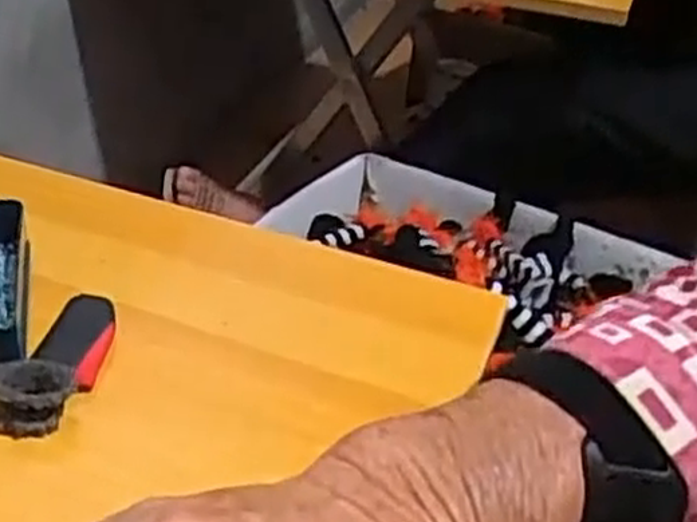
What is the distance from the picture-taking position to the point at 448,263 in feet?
2.937

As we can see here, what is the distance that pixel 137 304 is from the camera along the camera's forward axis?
0.471 m

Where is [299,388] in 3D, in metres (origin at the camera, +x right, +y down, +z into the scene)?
(-0.023, 0.056, 0.438)

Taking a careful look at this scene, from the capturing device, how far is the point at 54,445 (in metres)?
0.396

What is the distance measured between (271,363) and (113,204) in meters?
0.158

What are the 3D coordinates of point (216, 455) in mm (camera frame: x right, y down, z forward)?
(-55, 79, 404)

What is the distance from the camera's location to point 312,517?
0.264 meters

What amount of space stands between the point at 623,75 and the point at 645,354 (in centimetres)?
84.0

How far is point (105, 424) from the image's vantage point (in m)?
0.410

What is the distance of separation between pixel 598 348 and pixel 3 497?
0.225 metres

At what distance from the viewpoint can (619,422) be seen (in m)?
0.320

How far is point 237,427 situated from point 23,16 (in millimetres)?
842

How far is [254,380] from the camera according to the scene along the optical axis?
0.439 metres

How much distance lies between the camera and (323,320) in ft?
1.584

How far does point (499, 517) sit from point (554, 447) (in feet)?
0.101

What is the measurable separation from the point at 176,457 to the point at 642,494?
17.9 centimetres

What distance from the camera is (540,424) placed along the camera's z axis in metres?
0.313

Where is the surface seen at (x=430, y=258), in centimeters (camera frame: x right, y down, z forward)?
(7.2, -0.3, 91.1)
